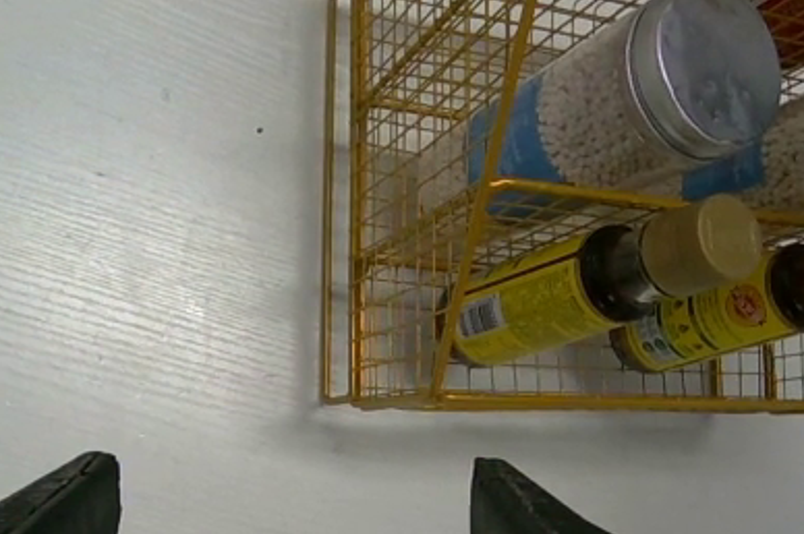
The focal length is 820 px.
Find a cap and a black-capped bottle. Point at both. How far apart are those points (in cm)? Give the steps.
Cap: pixel (701, 247), depth ≈ 25.3 cm
Black-capped bottle: pixel (802, 288), depth ≈ 31.8 cm
Gap in the image plane ≈ 7.1 cm
Depth gap = 31.8 - 25.3 = 6.5 cm
Straight-line distance = √(gap in the image plane² + depth gap²) = √(7.1² + 6.5²) = 9.6 cm
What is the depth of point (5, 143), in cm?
36.6
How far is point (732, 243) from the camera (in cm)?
25.6
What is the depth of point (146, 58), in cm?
39.0
